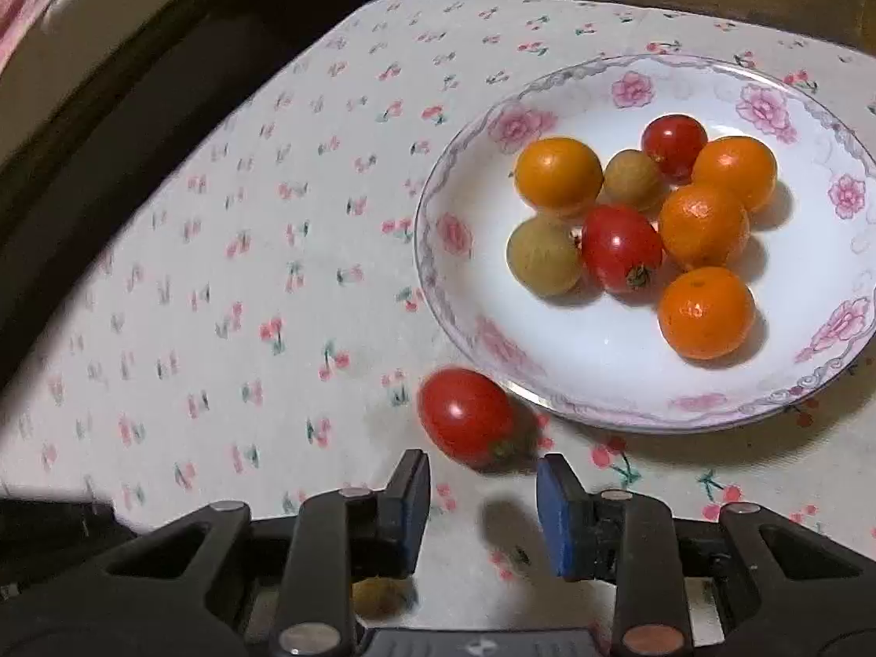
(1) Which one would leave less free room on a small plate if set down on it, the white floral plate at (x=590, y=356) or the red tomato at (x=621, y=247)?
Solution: the white floral plate
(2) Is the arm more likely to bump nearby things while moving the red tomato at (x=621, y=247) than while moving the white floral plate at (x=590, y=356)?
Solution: no
